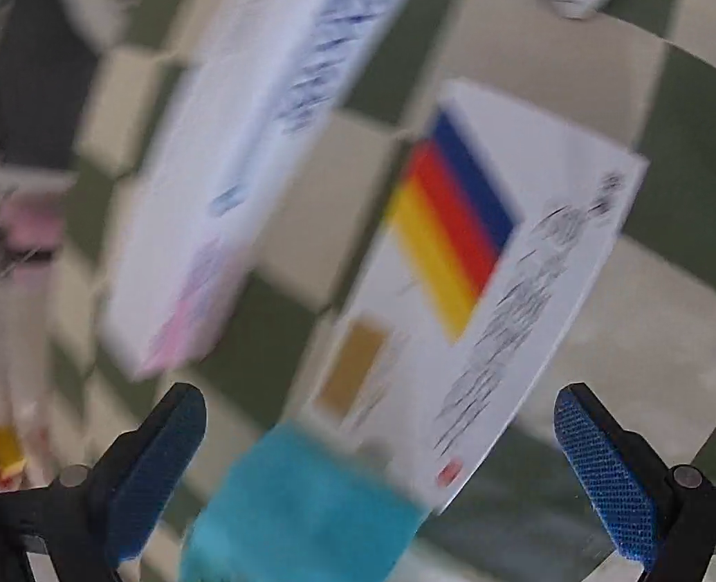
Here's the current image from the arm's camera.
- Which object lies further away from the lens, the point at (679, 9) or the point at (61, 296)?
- the point at (61, 296)
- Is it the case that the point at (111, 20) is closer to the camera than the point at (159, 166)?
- no
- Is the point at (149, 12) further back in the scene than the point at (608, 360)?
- yes
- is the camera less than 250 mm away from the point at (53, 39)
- no
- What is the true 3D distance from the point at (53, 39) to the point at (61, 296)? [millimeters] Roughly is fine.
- about 688 mm
